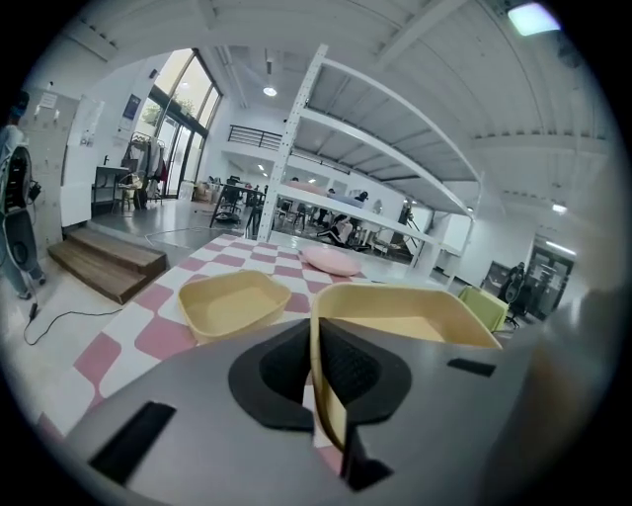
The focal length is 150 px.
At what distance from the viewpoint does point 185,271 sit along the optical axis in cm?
27.0

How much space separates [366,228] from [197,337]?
4.358m

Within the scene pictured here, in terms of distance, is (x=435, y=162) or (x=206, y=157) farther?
(x=206, y=157)

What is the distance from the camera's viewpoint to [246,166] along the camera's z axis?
5186mm

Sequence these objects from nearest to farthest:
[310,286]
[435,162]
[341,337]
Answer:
[341,337], [310,286], [435,162]

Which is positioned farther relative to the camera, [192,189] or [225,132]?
[225,132]

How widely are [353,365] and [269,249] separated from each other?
548 mm

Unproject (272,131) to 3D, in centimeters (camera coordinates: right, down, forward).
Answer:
(-163.5, -448.7, 481.3)

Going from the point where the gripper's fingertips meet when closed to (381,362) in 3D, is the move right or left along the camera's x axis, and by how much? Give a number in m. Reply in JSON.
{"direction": "right", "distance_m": 0.022}

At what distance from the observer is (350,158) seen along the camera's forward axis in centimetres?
111.9

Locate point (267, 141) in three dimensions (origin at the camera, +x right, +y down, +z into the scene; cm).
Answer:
(-185.7, -417.0, 501.1)

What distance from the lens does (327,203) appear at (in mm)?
769

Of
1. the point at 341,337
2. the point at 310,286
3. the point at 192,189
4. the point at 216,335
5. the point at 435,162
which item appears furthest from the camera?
the point at 192,189

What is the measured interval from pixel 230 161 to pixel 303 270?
6599mm

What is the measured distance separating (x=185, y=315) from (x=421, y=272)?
2293mm

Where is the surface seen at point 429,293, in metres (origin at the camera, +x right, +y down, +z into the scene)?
(0.131, 0.052, 0.141)

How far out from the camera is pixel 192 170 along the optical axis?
380.0 centimetres

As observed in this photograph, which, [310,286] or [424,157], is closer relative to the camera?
[310,286]

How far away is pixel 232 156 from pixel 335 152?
19.204 ft

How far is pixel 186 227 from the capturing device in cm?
178.7

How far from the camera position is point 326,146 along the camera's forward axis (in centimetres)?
99.9

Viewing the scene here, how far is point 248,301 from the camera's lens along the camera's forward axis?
25.4 cm

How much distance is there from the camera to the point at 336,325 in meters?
0.092

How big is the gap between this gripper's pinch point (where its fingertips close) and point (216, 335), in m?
0.124

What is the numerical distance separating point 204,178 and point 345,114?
5418mm

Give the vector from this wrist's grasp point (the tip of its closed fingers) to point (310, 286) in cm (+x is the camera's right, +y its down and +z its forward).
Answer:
(-1.8, 5.1, 28.0)

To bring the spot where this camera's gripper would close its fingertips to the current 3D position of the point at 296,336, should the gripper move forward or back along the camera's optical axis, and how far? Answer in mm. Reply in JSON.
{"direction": "back", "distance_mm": 27}
